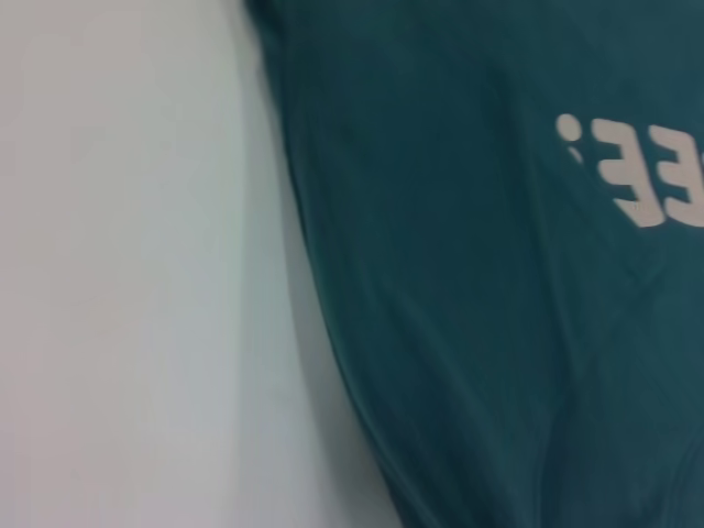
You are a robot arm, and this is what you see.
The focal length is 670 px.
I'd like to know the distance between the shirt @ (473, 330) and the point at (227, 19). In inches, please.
It comes to 5.7 inches.
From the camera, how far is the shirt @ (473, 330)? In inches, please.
Its depth is about 9.6 inches.
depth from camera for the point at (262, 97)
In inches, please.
Maybe 9.6 inches.
